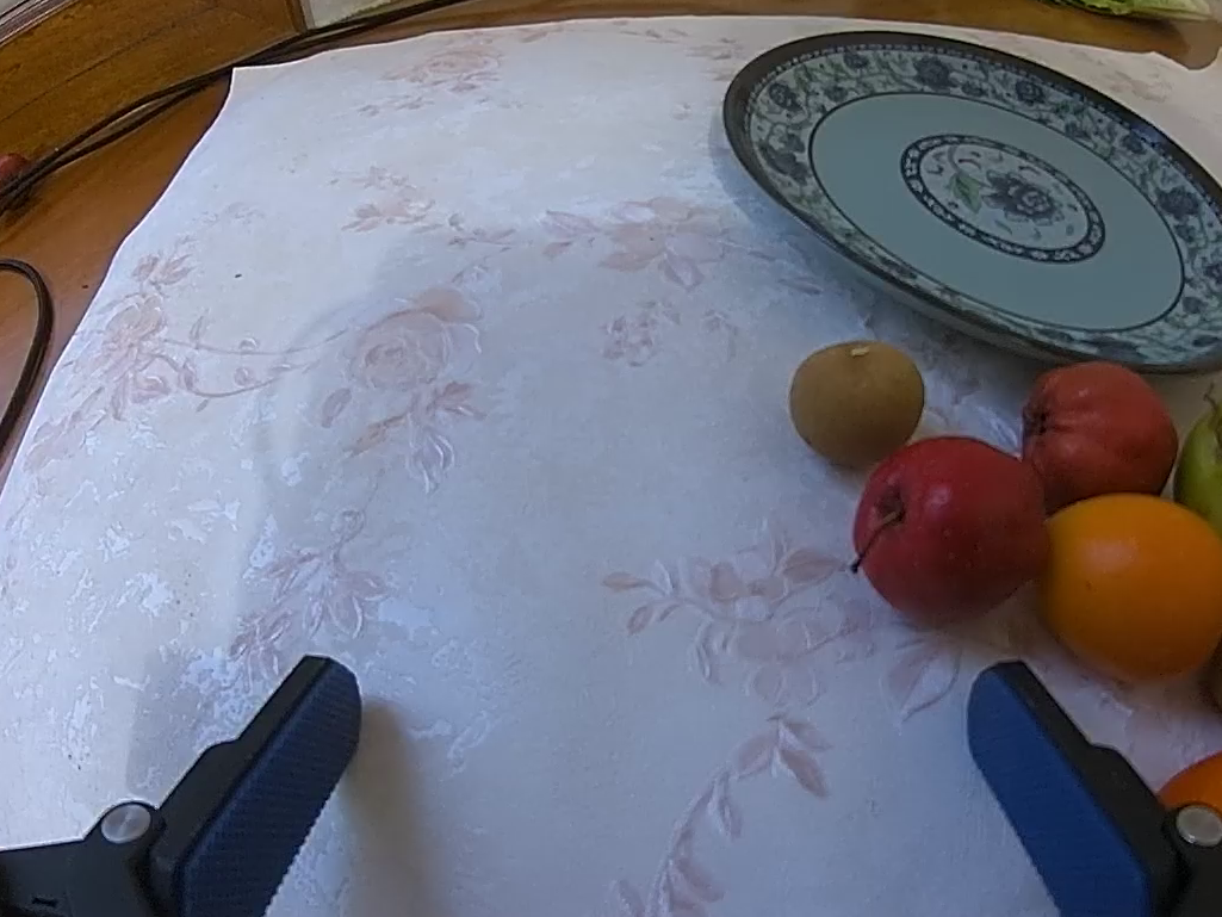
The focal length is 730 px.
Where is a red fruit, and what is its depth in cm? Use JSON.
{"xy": [947, 534], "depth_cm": 10.2}
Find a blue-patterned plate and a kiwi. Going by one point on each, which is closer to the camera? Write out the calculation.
Blue-patterned plate: pixel (993, 190), depth ≈ 19.7 cm
Kiwi: pixel (855, 394), depth ≈ 12.7 cm
Depths: 12.7 < 19.7
Answer: kiwi
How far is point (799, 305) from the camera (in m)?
0.17
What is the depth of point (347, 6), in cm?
34.9
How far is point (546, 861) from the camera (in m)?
0.10
